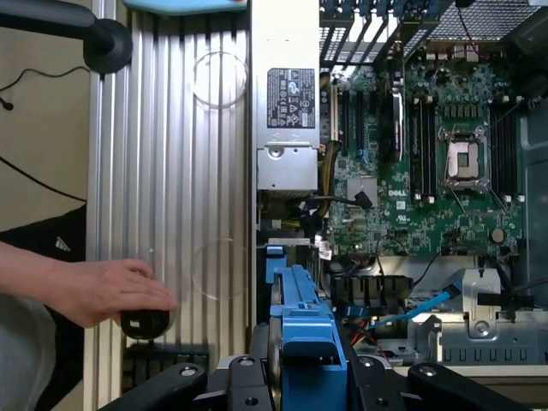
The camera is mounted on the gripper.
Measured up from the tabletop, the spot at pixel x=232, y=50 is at 0.0 cm.
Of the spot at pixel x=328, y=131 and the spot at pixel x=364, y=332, the spot at pixel x=328, y=131 is lower.
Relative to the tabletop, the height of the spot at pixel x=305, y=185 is 17.0 cm.
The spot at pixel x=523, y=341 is 10.1 cm above the tabletop.
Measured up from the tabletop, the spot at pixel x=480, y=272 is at 10.2 cm.
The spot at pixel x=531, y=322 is 10.2 cm above the tabletop.
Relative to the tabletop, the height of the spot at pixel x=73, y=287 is 9.4 cm.
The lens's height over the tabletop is 51.9 cm.
